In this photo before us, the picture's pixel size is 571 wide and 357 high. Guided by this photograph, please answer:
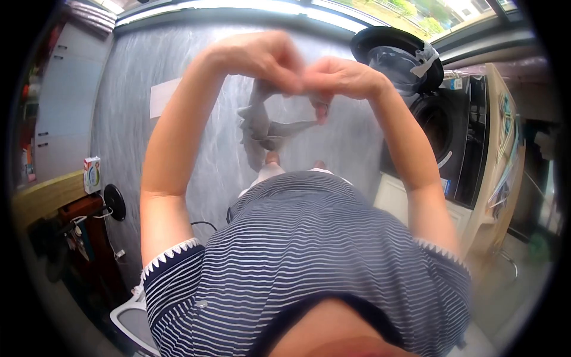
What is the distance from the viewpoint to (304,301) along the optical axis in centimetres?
12.8

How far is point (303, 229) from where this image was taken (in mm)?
202

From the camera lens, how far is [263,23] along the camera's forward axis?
38.20 inches

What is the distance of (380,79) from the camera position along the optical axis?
0.662 feet

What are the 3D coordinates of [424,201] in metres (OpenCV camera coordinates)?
(0.203, 0.043, 0.216)

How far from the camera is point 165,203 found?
20.6 cm

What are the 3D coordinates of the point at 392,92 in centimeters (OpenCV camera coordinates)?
(14.6, -11.1, 21.0)

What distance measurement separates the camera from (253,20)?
95.4 centimetres

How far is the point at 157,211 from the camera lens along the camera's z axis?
194 mm

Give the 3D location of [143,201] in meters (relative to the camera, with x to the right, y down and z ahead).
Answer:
(-0.198, 0.040, 0.189)

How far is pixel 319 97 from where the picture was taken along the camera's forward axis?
0.22 metres

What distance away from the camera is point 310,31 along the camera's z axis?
3.330ft
